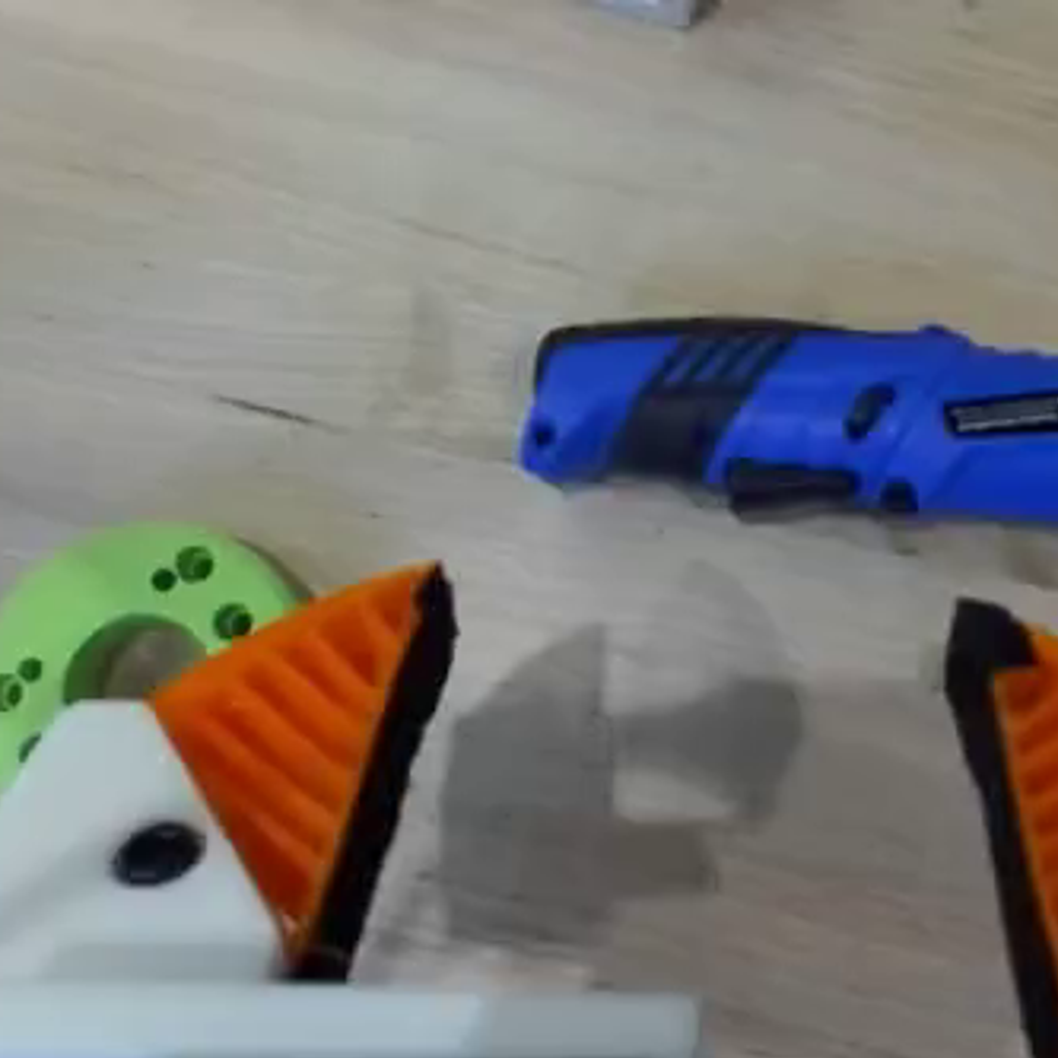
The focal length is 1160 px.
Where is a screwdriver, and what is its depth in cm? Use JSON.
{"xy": [922, 420], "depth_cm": 29.1}
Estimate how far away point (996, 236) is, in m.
0.348
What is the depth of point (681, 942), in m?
0.308
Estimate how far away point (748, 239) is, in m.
0.347
